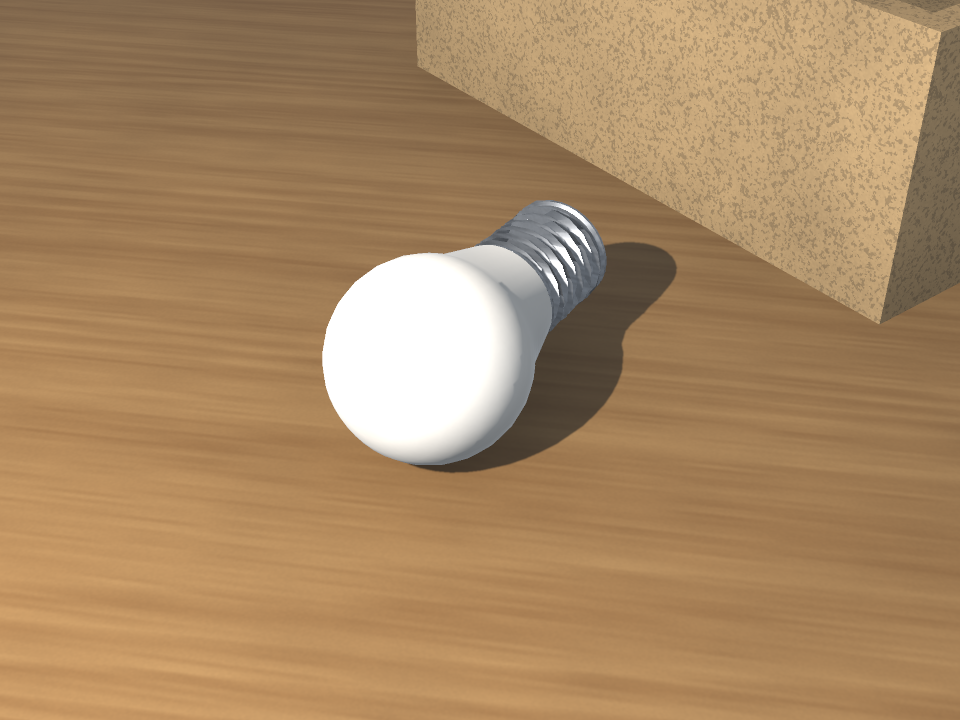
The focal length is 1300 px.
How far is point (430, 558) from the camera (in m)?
0.255
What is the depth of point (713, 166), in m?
0.348
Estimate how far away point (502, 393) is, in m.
0.257
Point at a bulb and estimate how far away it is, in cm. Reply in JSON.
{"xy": [456, 335], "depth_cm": 25.1}
